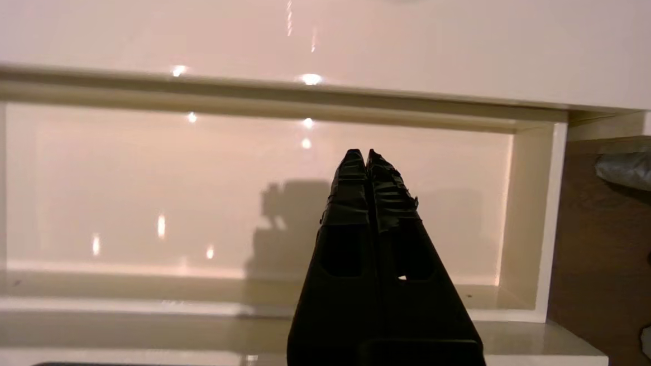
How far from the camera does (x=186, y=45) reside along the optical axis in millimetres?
223

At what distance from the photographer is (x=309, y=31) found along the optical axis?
22.6 cm

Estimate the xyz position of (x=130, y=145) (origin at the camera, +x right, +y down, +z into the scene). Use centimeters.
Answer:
(-18.7, -3.6, 34.6)

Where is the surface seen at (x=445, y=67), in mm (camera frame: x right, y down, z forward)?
(78, -75, 230)

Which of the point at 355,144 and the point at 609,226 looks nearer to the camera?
the point at 355,144

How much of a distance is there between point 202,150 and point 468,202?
0.884 feet

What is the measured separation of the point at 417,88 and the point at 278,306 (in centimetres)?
21.0

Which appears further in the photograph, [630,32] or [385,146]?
[385,146]

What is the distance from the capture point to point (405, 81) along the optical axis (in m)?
0.230

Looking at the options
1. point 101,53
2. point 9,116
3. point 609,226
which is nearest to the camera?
point 101,53

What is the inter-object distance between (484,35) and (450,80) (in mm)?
37

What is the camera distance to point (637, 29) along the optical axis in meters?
0.234

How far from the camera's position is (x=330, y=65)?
227mm

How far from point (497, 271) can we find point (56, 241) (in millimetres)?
442

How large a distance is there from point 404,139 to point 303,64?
0.161 meters

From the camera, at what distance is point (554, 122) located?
0.299 meters

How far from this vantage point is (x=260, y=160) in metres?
0.352

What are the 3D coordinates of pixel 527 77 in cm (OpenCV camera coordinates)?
(13.3, -7.0, 23.3)

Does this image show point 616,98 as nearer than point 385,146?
Yes

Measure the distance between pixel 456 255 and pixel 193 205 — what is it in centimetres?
27.0

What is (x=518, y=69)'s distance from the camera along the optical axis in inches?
9.15

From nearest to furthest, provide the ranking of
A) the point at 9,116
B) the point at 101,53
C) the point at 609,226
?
the point at 101,53 → the point at 9,116 → the point at 609,226

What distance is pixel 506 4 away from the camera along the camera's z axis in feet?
0.757
